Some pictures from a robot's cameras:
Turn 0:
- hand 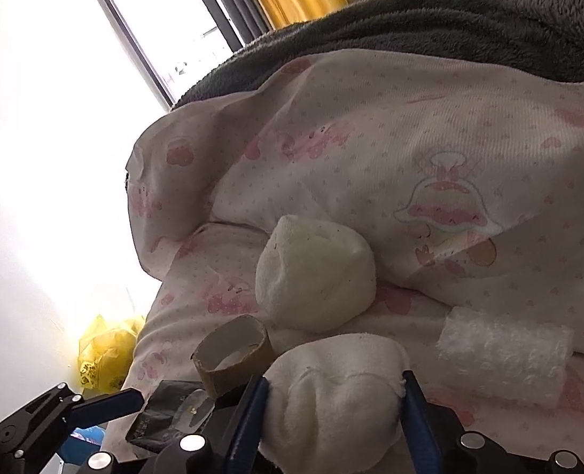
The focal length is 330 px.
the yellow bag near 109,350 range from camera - 923 millimeters
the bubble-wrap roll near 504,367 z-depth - 102 millimeters
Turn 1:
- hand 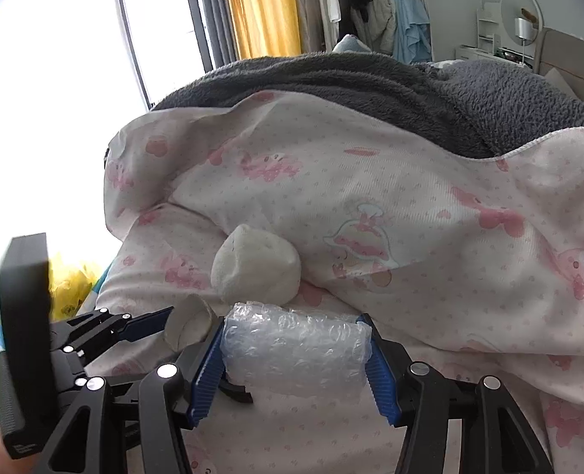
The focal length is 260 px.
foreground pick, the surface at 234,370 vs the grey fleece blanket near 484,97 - The surface at 234,370
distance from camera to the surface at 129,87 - 1549 millimeters
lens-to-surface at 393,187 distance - 170 millimeters
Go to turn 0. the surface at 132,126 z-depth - 1748 millimeters
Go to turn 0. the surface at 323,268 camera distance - 165 millimeters
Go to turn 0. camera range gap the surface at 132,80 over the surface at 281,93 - 1572 millimeters
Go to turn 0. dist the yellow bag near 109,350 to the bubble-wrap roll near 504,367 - 1120 millimeters
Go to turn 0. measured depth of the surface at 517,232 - 115 millimeters
